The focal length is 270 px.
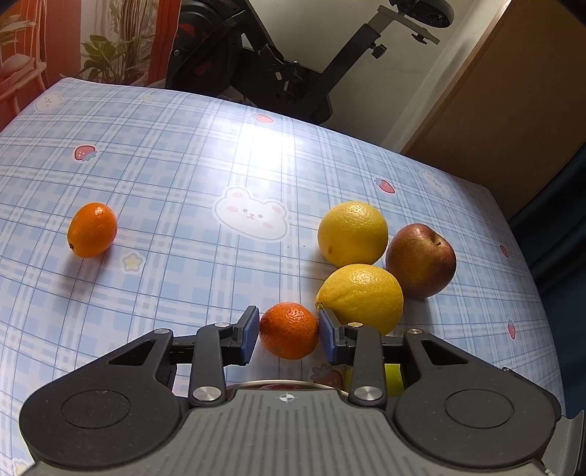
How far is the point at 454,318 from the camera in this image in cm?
24.3

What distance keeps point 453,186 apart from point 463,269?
0.199m

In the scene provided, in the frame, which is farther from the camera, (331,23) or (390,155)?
(331,23)

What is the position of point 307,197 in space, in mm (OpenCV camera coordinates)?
(18, -49, 266)

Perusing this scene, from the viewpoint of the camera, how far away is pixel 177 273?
18.2cm

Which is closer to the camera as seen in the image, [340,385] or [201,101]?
[340,385]

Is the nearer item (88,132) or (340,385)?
(340,385)

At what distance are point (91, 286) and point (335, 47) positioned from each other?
1.161 meters

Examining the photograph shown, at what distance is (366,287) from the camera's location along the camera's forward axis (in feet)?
0.538

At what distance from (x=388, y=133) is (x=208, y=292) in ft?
3.732

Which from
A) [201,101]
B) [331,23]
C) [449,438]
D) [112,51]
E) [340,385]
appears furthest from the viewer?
[331,23]

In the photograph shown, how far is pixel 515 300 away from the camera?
30.3 cm

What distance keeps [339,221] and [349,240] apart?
16mm

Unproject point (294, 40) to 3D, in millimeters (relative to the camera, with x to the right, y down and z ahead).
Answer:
(24, -874, 909)

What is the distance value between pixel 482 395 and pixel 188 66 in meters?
1.170

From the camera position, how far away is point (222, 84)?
2.907ft

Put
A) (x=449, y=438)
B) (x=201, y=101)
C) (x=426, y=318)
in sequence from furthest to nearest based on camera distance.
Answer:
(x=201, y=101)
(x=426, y=318)
(x=449, y=438)

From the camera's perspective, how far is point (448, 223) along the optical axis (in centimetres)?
33.4

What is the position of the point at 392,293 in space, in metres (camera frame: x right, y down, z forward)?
(0.068, 0.031, 0.168)

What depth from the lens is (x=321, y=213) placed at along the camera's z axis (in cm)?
26.0

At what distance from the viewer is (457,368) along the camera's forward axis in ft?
0.206

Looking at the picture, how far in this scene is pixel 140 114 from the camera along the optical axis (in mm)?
261

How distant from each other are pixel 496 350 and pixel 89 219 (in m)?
0.419
